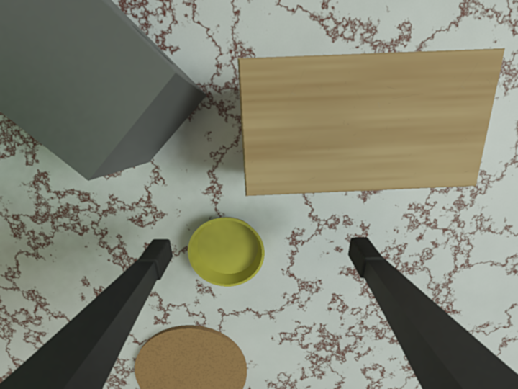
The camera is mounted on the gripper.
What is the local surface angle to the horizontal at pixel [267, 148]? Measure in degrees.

0

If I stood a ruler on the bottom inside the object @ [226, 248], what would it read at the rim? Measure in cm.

1.0

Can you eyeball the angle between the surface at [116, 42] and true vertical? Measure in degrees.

90

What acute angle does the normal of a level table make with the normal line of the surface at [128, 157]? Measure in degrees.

90

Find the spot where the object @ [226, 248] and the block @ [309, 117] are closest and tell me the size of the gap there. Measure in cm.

3.3

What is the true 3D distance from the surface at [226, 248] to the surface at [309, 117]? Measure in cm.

12.3

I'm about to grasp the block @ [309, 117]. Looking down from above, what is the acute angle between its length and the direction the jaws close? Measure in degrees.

2

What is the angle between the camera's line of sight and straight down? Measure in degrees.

15

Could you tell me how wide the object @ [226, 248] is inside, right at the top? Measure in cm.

5.4

